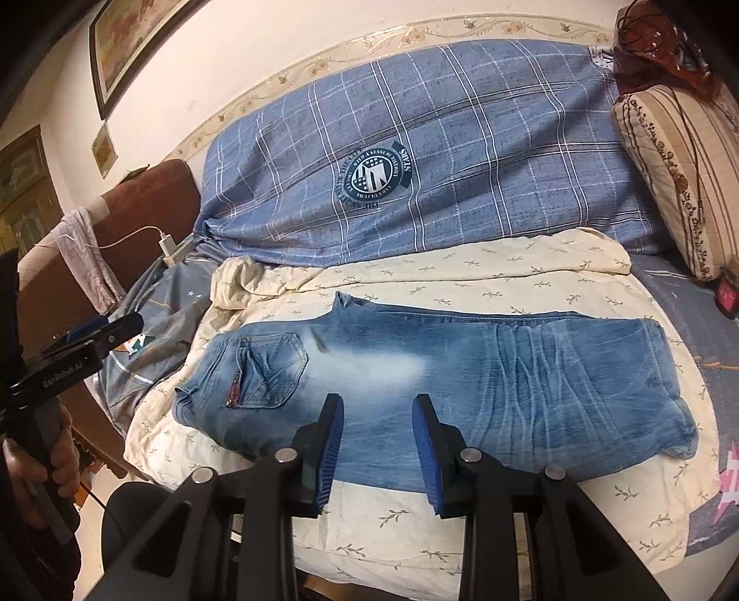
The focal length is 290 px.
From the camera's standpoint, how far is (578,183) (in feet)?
1.19

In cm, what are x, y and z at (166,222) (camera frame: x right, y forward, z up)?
(-82.1, 83.8, 40.5)

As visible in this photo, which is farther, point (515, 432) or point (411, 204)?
point (411, 204)

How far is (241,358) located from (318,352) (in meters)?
0.12

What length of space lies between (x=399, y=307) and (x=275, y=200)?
0.45 m

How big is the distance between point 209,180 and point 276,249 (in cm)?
32.0

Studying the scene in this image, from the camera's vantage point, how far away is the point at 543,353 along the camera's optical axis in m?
0.23

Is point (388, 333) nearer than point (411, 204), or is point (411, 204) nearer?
point (388, 333)

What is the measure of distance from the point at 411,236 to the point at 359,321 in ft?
0.78

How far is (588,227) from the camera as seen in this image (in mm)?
380

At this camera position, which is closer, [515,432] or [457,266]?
[515,432]

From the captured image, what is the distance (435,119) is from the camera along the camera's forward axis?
1.406 ft

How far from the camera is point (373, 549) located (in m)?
0.19

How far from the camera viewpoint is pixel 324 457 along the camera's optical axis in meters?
0.08

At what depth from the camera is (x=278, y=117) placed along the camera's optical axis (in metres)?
0.51

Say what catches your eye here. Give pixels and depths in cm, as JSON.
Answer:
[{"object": "cream sheet", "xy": [431, 543], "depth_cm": 17.7}]

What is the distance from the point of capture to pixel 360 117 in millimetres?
467

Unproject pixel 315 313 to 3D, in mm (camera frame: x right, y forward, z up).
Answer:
(-98, 462, 20)
